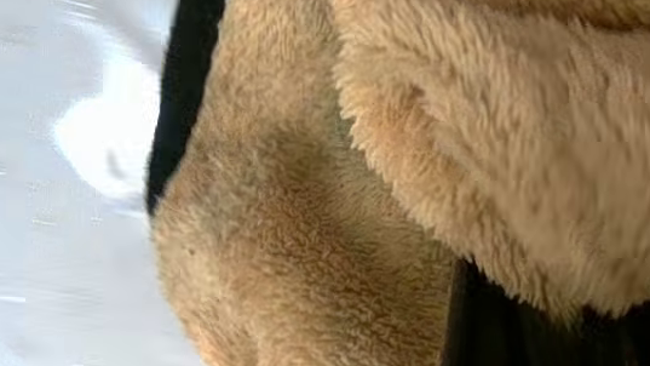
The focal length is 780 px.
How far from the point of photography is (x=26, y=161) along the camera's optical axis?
194 millimetres

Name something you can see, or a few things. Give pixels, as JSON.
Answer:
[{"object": "towel", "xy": [611, 95]}]

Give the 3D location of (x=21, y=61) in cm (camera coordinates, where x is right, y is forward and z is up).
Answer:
(-6.3, 18.5, 2.5)

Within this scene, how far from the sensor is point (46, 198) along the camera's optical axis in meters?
0.20

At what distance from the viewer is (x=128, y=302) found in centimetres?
19.8

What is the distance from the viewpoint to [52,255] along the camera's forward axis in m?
0.20

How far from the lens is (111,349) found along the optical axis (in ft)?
0.67

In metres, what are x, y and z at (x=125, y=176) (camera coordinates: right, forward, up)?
(-0.043, 0.189, 0.001)

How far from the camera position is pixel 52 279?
0.666 ft

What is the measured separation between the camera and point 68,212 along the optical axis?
195mm

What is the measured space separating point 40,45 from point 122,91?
1.9cm

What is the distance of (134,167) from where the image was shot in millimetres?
187
